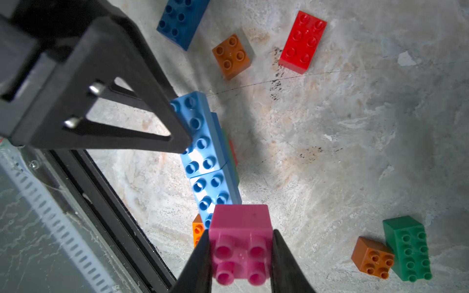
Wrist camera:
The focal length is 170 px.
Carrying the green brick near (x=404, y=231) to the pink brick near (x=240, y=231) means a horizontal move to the left in the frame.
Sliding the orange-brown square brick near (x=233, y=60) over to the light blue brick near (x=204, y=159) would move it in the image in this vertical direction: down.
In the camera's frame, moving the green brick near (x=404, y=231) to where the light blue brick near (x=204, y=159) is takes 22.2 cm left, 8.3 cm up and 5.1 cm back.
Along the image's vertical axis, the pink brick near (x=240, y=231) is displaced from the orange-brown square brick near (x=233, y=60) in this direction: down.
